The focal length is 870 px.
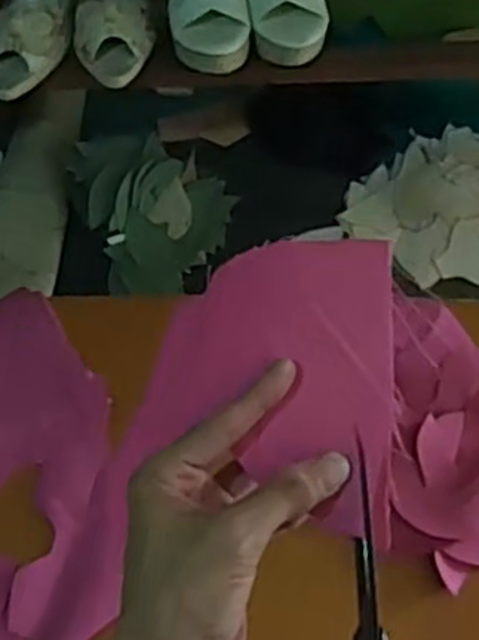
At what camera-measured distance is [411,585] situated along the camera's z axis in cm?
78.4

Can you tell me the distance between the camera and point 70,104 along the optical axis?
1.16 meters

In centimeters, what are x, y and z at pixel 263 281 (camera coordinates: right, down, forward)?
(1.2, -2.1, 46.7)

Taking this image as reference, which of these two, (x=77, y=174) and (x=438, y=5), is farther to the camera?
(x=438, y=5)

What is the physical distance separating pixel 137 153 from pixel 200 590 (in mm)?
769

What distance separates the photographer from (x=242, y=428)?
42.4cm

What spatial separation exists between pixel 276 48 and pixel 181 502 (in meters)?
0.60

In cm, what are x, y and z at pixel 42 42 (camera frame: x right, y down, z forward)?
(-20.7, -29.3, 87.8)

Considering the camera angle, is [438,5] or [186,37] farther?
[438,5]

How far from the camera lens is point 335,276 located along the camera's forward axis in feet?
1.49

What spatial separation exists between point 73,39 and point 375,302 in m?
0.60

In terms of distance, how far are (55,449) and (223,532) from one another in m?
0.48

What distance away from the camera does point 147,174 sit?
1072 mm

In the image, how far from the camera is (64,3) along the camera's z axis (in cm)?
90.2

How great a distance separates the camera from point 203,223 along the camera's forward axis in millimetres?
1090

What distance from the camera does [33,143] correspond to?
1064 mm

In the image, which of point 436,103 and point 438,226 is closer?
point 438,226

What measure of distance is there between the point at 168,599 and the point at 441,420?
1.655 feet

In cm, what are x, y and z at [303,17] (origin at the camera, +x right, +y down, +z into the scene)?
(6.7, -31.6, 89.3)

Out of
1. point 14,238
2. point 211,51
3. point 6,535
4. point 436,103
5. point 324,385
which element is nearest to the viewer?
point 324,385

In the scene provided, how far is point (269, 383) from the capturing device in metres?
0.42

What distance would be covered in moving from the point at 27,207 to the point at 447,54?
2.128ft

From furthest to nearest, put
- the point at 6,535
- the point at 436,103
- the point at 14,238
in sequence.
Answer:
the point at 436,103
the point at 14,238
the point at 6,535
